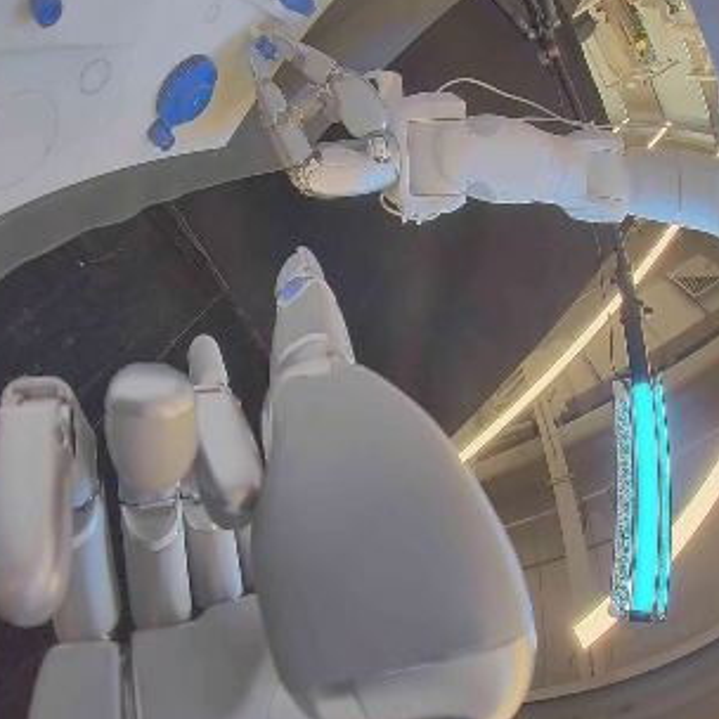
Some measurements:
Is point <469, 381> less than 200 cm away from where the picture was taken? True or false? true
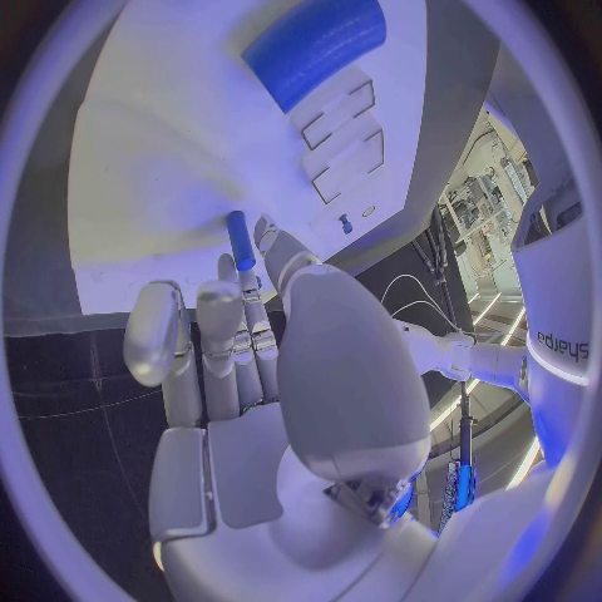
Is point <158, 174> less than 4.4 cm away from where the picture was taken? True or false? false
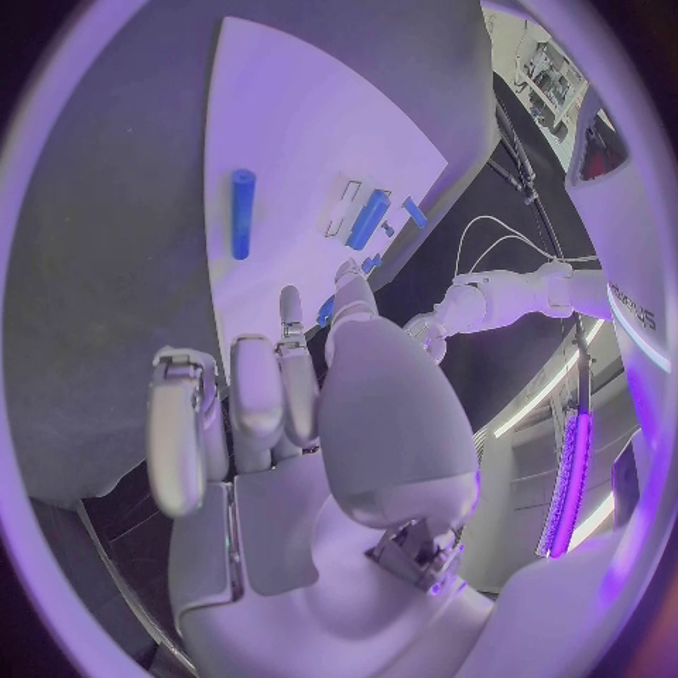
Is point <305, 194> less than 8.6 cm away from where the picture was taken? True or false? false
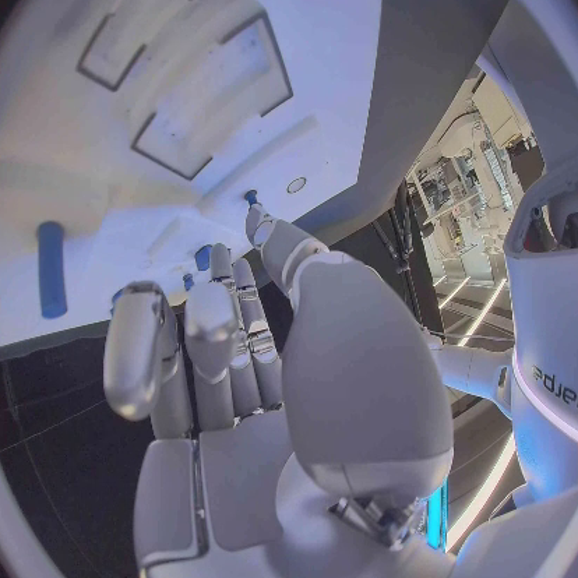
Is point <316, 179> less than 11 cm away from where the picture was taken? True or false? false
